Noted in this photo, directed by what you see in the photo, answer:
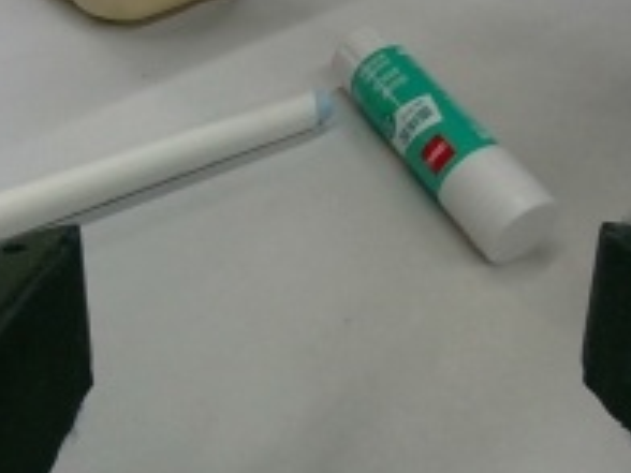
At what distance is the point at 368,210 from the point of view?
225 millimetres

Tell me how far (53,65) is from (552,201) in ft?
0.587

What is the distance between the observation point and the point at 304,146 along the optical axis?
9.49 inches

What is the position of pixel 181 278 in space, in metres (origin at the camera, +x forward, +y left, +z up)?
(0.195, 0.038, -0.012)

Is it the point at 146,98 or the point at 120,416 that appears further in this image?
the point at 146,98

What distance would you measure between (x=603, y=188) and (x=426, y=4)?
0.406 feet

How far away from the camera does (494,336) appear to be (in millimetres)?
199

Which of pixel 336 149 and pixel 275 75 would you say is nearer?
pixel 336 149

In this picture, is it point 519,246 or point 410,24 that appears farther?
point 410,24

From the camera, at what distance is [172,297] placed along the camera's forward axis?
7.50 inches

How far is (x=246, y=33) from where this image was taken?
283 mm

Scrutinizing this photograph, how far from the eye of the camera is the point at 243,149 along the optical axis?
0.749 feet

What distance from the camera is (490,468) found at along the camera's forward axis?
0.563 feet

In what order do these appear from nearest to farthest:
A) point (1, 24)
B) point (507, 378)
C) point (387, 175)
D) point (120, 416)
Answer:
point (120, 416) < point (507, 378) < point (387, 175) < point (1, 24)

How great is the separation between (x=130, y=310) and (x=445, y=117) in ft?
0.371

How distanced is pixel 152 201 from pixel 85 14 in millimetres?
109

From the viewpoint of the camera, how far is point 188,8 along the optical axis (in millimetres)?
290

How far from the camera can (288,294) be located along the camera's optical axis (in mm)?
198

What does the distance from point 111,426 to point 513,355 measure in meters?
0.108

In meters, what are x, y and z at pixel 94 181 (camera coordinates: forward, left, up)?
(0.202, 0.065, 0.016)

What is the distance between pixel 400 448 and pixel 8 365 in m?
0.118

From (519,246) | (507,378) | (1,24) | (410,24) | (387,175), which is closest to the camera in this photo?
(507,378)

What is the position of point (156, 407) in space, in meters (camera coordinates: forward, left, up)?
(0.169, 0.039, -0.041)
